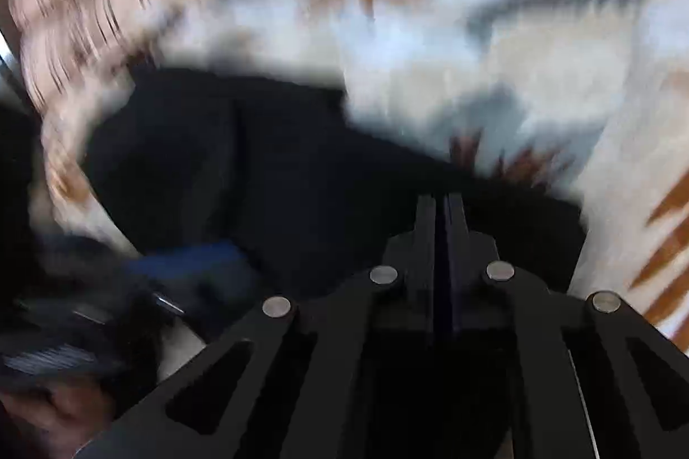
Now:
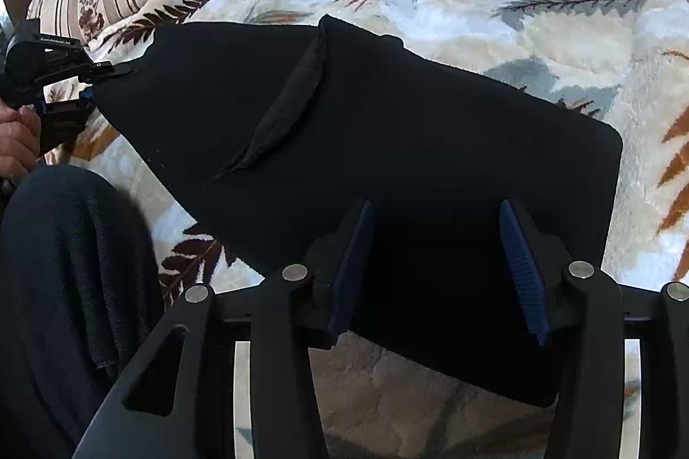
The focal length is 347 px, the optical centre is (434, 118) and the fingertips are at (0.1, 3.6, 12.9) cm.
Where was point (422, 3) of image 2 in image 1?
[378, 15]
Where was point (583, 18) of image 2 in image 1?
[571, 21]
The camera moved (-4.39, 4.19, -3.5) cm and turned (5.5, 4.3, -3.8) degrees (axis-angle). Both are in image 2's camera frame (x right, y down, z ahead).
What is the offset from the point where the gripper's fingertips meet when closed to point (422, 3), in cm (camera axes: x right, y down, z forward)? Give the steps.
Same point in image 1: (378, 15)
Lens distortion: small
Corrected for the turn = (378, 15) rotated by (-5.5, -4.3, 3.8) degrees = (358, 45)
Shift in x = 358 − 422 = -64 px
Pixels from centre = 358 − 434 = -76 px
Depth = (focal length × move right − pixels from centre × move ahead) ÷ shift = (347 × (-4.39) − (-76) × (-3.5)) ÷ (-64) = (-1523.33 − 266) ÷ (-64) = -1789.33 ÷ (-64) = 28.0 cm
Right of the camera ≈ -1.0 cm
Down from the camera ≈ -9.7 cm
Offset = (right, down, depth) − fingertips = (-1.0, -9.7, 28.0) − (0.1, 3.6, 12.9) = (-1.1, -13.3, 15.1) cm
Would the fingertips close on that exact spot? no
